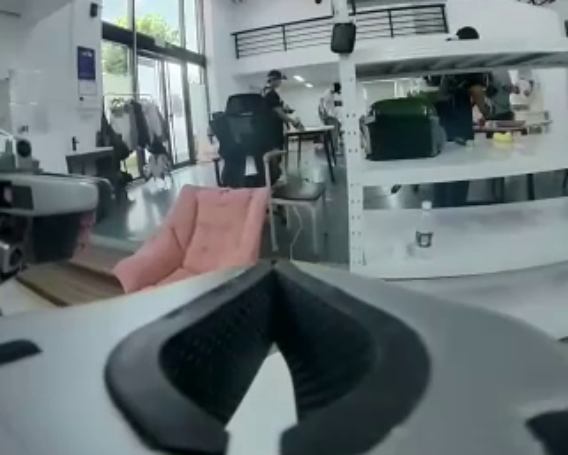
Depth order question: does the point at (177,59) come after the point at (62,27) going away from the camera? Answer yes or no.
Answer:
yes
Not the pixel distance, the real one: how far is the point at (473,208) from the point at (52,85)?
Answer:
about 13.8 ft
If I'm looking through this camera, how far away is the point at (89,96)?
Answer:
about 9.1 ft
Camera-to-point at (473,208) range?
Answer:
about 4.6 ft
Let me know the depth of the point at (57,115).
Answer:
about 7.8 ft
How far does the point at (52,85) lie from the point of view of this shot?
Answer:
about 7.2 ft
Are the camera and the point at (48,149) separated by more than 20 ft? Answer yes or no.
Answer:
no
